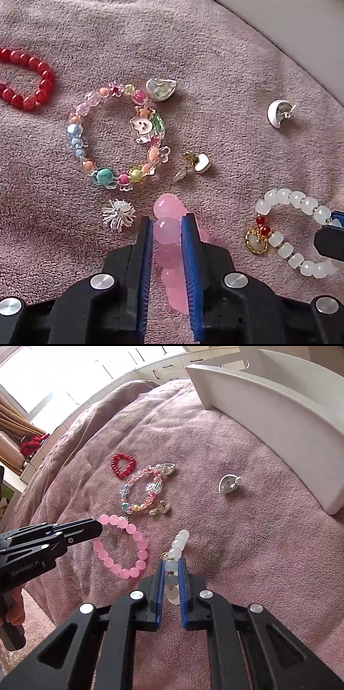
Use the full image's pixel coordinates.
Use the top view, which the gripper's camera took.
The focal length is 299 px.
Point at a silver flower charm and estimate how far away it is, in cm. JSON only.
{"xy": [118, 214], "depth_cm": 17.7}
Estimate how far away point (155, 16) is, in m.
0.25
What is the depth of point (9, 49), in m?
0.22
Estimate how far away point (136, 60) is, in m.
0.23
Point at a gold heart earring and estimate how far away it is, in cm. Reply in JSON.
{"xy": [198, 163], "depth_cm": 20.5}
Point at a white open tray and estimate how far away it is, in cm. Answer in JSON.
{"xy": [294, 9], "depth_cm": 22.7}
